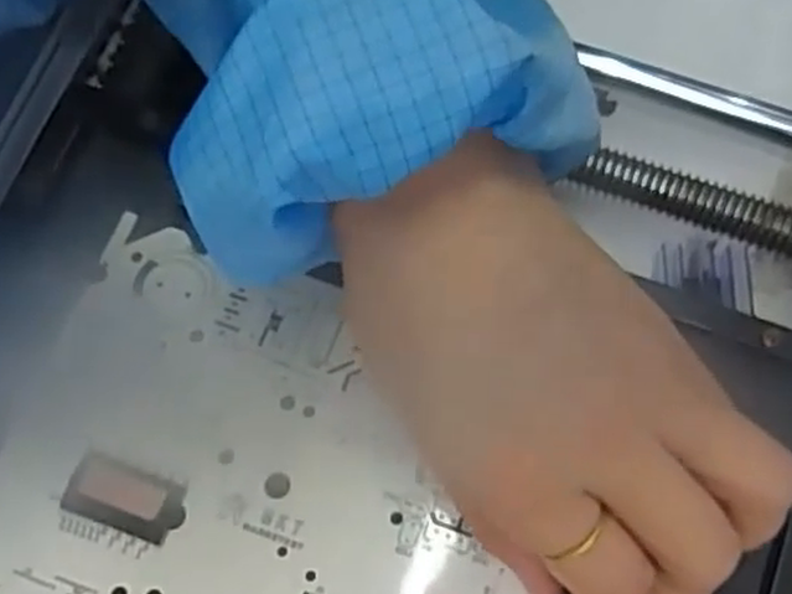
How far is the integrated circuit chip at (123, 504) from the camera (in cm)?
27.1
